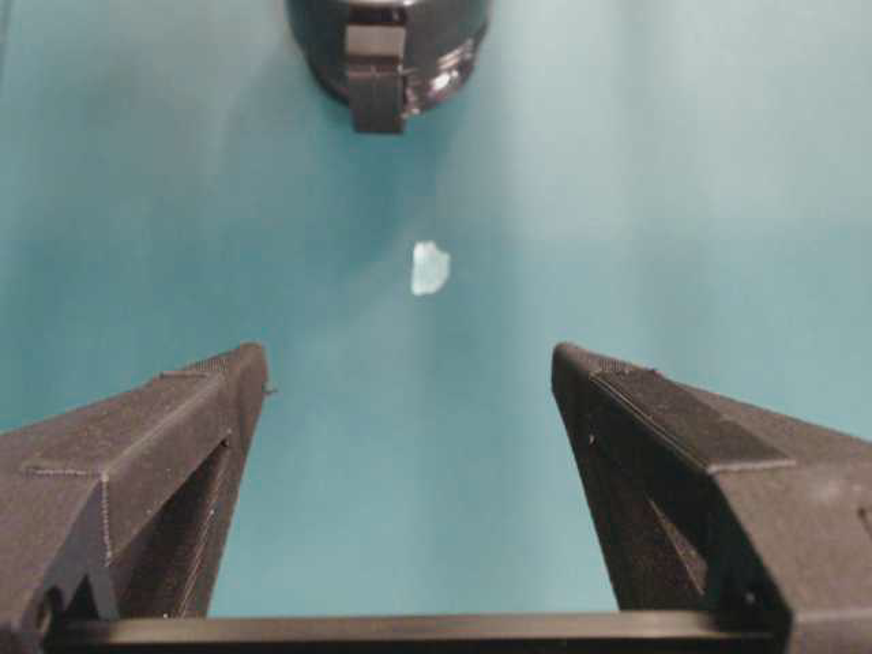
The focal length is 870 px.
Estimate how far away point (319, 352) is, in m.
0.281
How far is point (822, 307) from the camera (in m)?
0.284
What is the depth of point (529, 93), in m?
0.309
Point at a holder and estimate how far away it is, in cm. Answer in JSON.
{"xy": [410, 47], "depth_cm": 26.0}
